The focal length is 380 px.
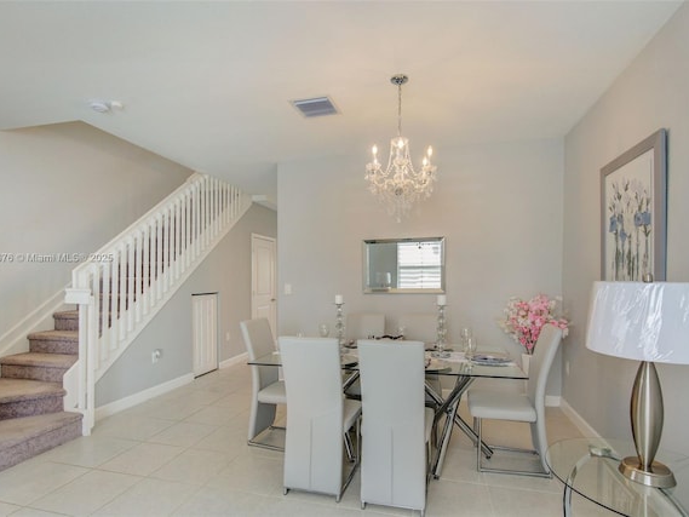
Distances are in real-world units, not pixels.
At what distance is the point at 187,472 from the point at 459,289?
9.45 feet

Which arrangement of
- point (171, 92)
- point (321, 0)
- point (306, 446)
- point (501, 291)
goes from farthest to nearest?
1. point (501, 291)
2. point (171, 92)
3. point (306, 446)
4. point (321, 0)

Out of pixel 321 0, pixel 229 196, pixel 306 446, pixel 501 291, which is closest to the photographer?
pixel 321 0

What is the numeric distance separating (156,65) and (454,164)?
2847mm

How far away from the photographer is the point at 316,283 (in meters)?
4.41

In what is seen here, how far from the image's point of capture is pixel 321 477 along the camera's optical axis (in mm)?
2235

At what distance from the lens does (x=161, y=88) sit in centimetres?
276

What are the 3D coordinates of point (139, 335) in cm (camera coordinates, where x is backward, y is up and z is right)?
(-402, -82, -216)

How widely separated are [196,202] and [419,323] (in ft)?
10.6

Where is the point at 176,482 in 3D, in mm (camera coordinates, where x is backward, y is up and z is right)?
(-2422, -1424, -1070)

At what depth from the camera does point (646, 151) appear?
2219 mm

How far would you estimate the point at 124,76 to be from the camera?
258cm

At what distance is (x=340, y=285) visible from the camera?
433 cm

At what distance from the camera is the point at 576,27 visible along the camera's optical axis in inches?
81.2

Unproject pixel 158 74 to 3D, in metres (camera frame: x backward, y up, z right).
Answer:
(-2.55, 1.23, -1.25)

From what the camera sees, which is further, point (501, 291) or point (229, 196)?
point (229, 196)

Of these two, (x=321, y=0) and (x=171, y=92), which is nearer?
(x=321, y=0)

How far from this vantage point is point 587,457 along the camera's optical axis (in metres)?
1.64

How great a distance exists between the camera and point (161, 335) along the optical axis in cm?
431

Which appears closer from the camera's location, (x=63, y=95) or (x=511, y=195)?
(x=63, y=95)

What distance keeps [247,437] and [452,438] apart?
5.44 feet

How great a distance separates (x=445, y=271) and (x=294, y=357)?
2285 millimetres

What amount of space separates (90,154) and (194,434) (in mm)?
3515
